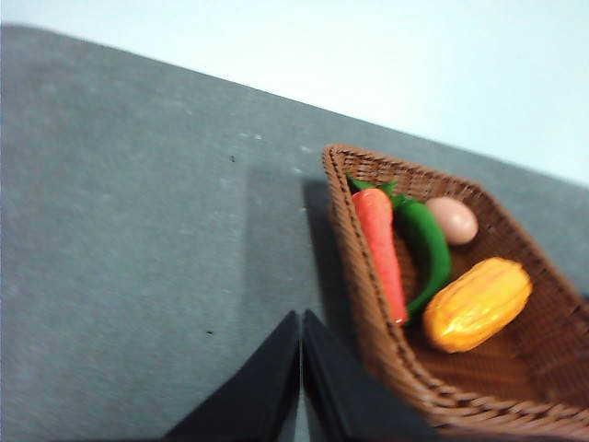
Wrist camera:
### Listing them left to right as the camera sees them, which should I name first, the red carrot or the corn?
the red carrot

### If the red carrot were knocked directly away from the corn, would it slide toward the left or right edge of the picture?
left

